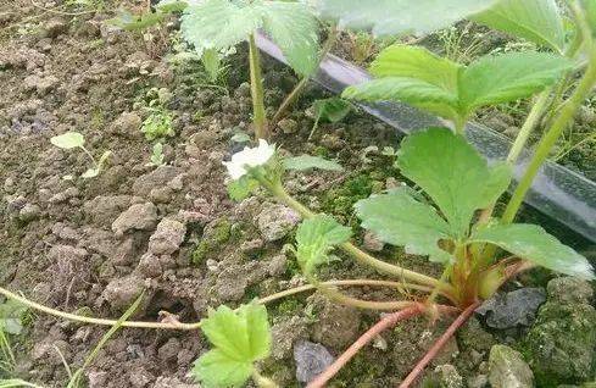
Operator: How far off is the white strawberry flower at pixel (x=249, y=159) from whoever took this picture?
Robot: 495 mm
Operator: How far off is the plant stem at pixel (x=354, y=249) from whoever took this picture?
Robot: 525 mm
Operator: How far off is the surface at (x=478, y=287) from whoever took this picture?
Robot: 543 mm
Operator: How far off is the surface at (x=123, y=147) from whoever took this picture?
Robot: 733 mm
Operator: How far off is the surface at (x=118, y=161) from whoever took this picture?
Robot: 720 mm
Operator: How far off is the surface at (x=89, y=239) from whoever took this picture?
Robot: 658 mm
